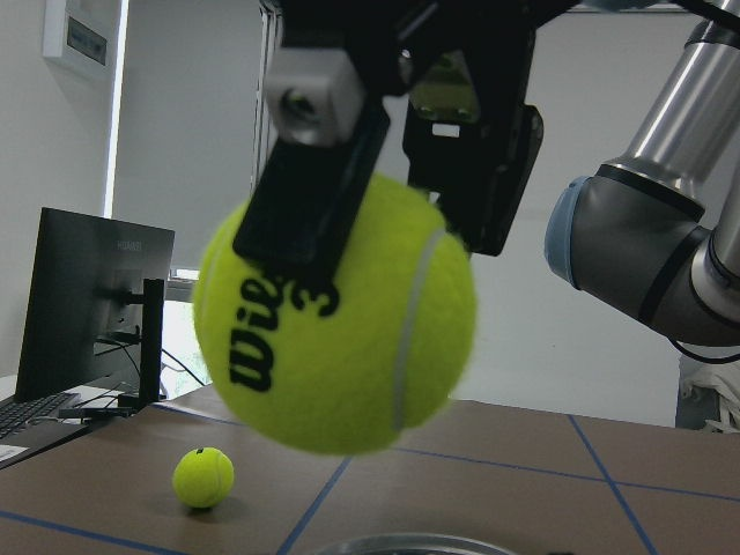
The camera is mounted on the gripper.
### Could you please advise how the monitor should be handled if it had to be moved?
Hold it by its stand and frame.

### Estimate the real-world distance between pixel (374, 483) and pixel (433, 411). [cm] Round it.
roughly 67 cm

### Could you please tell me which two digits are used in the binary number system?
0 and 1

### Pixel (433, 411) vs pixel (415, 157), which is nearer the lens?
pixel (433, 411)

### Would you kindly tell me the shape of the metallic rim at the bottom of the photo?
The visible part of the rim is curved, like part of a circle.

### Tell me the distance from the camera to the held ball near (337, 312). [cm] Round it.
roughly 10 cm

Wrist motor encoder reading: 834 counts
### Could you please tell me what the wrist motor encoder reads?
The wrist motor encoder reads 834 counts.

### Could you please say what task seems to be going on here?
A robot gripper seems to be picking up or moving a tennis ball above a table.

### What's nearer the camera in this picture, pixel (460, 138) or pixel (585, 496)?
pixel (460, 138)

